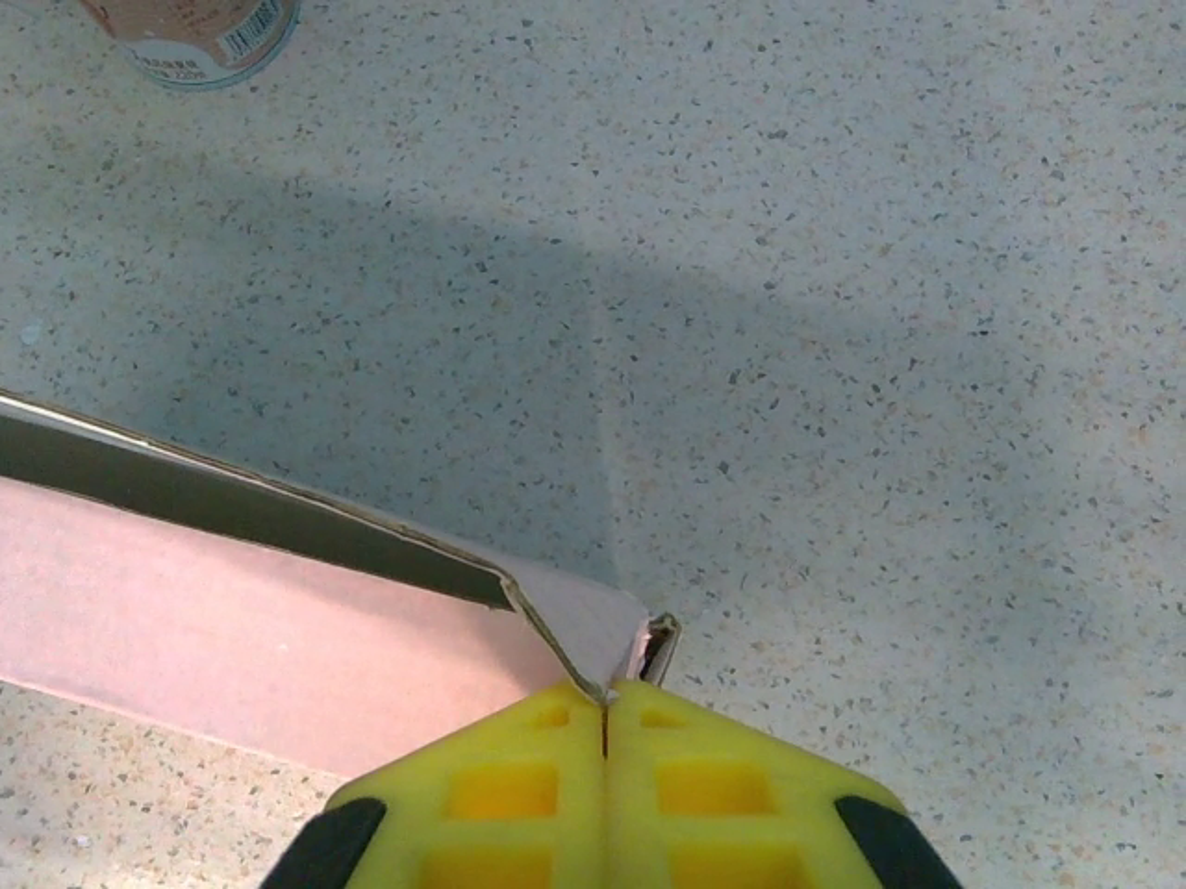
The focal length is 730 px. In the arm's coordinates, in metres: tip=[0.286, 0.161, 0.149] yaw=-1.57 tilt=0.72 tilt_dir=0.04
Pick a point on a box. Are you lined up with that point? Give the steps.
Box: at (223, 612)
Going straight down, the gripper lands at: (619, 676)
Gap right in the image: about -0.052 m
Gap up in the image: about 0.014 m
Image right, in the arm's axes = (cos(yaw), sin(yaw)) = (cos(-1.57), sin(-1.57)) = (0.001, -1.000)
Image up, in the arm's axes = (-sin(yaw), cos(yaw)) = (1.000, 0.001)
Move = gap right * image right + gap up * image up = -0.052 * (0.001, -1.000) + 0.014 * (1.000, 0.001) = (0.014, 0.052) m
Target = tip + move = (0.286, 0.161) + (0.014, 0.052) = (0.300, 0.213) m
Length of the move = sqrt(0.014^2 + 0.052^2) = 0.054 m
Lined up (within 0.02 m)? 0.054 >= 0.02, so no
